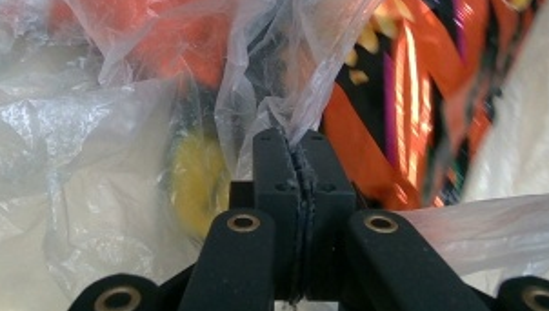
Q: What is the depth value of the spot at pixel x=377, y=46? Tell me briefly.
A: The distance from the camera to the spot at pixel x=377, y=46 is 13.4 cm.
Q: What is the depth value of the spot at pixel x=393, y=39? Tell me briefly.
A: The distance from the camera to the spot at pixel x=393, y=39 is 13.8 cm.
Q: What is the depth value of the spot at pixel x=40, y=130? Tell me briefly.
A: The distance from the camera to the spot at pixel x=40, y=130 is 17.1 cm.
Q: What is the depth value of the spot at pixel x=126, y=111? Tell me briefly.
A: The distance from the camera to the spot at pixel x=126, y=111 is 17.6 cm.
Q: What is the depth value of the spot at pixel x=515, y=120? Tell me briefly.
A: The distance from the camera to the spot at pixel x=515, y=120 is 20.2 cm.
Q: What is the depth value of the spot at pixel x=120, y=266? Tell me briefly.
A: The distance from the camera to the spot at pixel x=120, y=266 is 16.3 cm.
